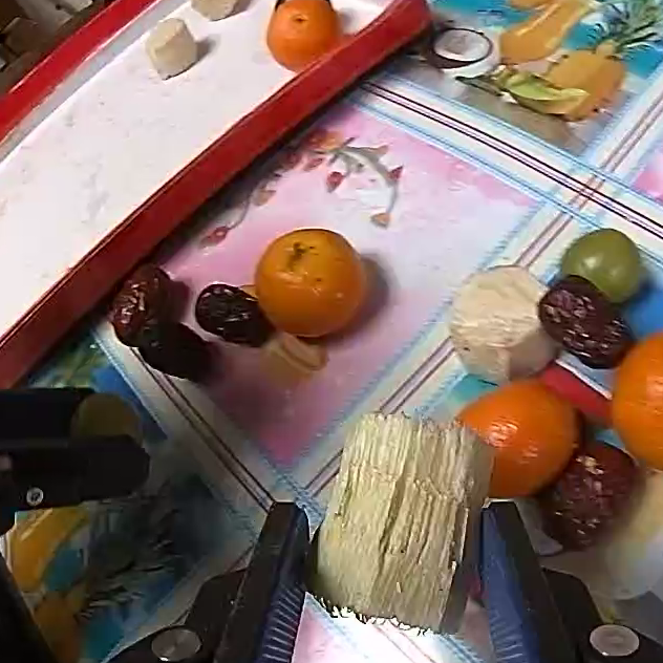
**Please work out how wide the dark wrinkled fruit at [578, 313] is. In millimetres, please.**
17

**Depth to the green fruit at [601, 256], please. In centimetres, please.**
18

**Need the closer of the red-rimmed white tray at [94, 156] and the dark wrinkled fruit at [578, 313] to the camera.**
dark wrinkled fruit

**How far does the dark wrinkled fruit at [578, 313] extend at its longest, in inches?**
1

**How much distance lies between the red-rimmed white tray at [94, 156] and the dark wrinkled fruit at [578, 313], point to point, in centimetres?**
27

